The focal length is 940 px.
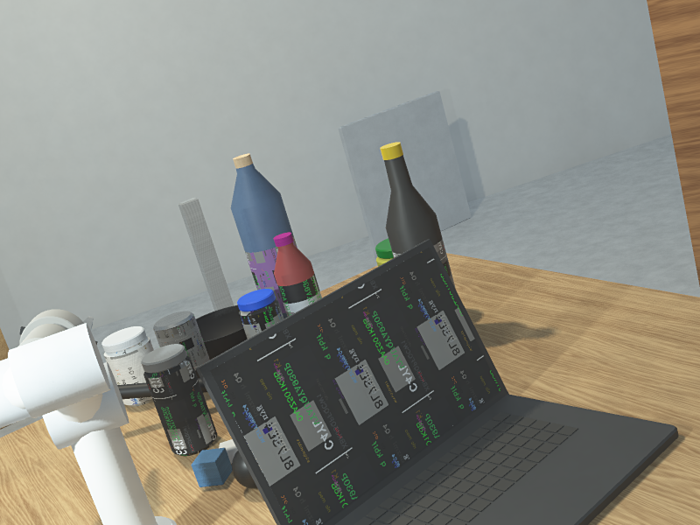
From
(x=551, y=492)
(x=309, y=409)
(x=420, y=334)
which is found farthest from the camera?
(x=420, y=334)

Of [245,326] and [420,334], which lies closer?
[420,334]

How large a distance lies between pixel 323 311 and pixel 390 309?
92 millimetres

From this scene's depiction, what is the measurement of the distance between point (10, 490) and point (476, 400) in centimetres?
68.0

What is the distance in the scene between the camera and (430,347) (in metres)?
1.10

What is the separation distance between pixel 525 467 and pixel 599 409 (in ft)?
0.49

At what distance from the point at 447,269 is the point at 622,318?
254mm

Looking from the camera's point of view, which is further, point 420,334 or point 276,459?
point 420,334

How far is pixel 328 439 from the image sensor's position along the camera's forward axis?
100.0 cm

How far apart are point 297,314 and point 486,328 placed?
460 mm

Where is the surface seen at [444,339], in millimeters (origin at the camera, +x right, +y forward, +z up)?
(112, 1117, -92)

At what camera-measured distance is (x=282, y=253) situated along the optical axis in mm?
1499

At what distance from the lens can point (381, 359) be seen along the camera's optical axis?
1.06 metres

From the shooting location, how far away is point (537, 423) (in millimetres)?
1060

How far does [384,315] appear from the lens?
1.08m

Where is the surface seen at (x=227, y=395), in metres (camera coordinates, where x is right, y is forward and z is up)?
(-0.124, 0.950, -0.135)

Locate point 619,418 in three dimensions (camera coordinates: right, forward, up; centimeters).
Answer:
(29.4, 102.1, -17.0)

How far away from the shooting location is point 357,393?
40.69 inches

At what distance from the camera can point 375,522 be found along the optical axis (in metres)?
0.96

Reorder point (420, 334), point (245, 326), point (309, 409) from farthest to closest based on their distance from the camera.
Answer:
point (245, 326), point (420, 334), point (309, 409)

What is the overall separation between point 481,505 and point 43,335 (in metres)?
0.54

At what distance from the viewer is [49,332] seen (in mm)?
1103
